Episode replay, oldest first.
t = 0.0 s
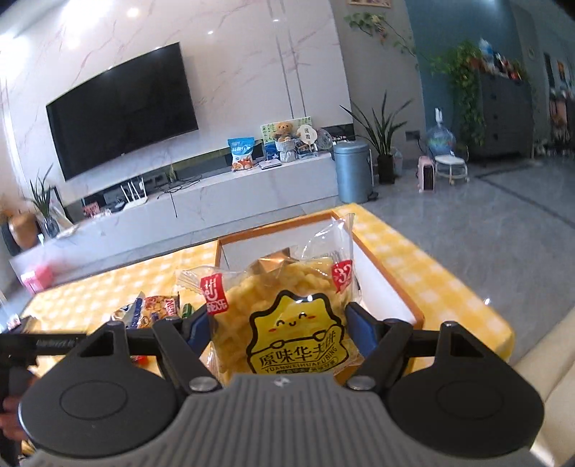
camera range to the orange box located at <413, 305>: 25 centimeters
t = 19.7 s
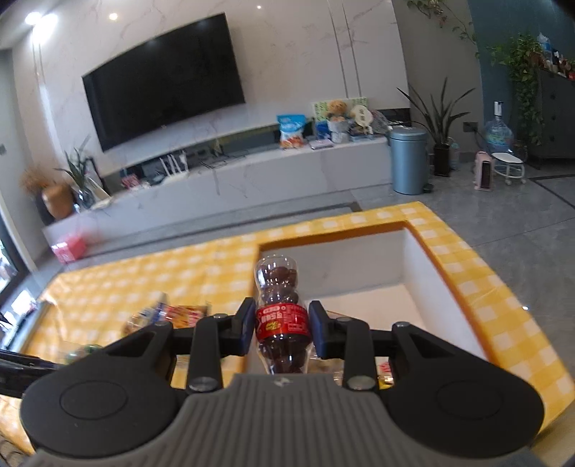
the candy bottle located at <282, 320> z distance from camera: 12 centimeters
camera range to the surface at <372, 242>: 37 centimeters
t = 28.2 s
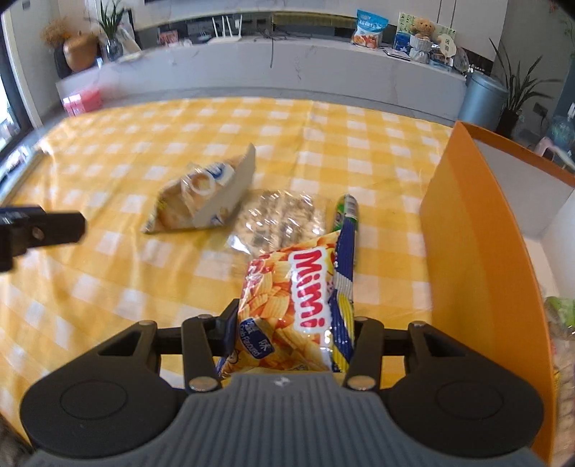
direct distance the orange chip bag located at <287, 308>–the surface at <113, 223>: 25 centimeters
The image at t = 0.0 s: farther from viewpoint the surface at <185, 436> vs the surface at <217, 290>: the surface at <217, 290>
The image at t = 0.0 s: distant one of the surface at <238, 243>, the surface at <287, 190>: the surface at <287, 190>
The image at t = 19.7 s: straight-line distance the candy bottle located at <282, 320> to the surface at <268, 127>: 188 centimeters
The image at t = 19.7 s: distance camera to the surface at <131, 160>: 186 centimeters
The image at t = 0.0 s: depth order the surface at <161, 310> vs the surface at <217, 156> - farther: the surface at <217, 156>
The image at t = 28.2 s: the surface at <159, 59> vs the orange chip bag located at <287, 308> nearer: the orange chip bag located at <287, 308>
